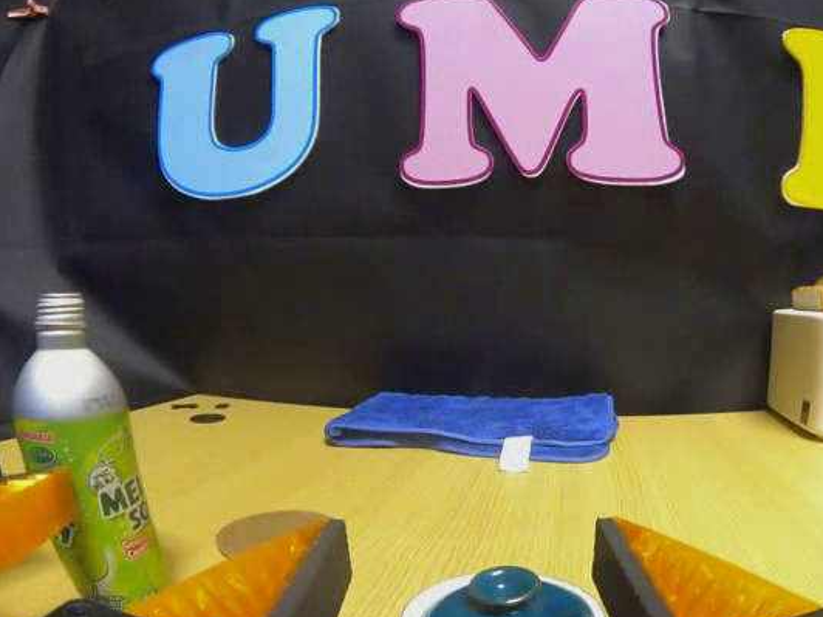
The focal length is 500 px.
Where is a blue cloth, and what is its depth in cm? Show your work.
Location: (450, 422)
Edge pixels: (327, 427), (616, 427)
Size in pixels = 616 − 327 = 289 px
Physical size ≈ 36.0 cm
Distance from the camera = focal length × physical size ÷ size in pixels = 500 × 36.0 ÷ 289 = 62.3 cm
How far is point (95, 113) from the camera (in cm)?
62.6
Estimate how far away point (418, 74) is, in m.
0.600
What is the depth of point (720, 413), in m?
0.687
